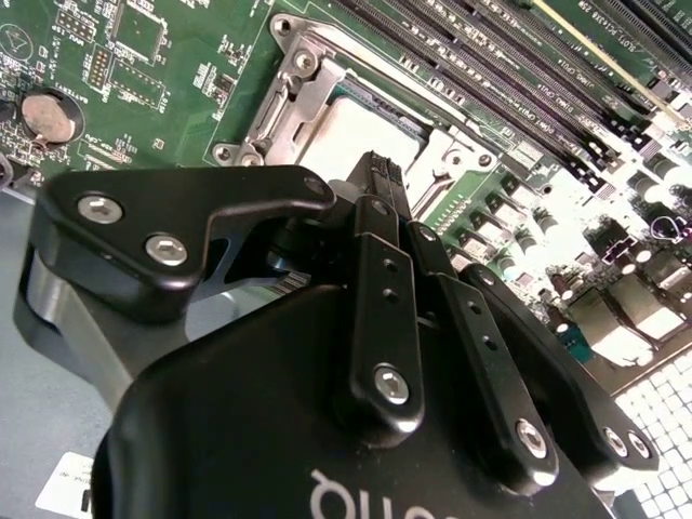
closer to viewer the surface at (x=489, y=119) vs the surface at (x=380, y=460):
the surface at (x=380, y=460)
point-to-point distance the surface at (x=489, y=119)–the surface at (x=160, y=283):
14.7 cm
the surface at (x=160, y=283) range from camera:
7.0 cm
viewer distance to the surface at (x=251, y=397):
6.4 cm
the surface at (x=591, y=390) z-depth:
10.1 cm
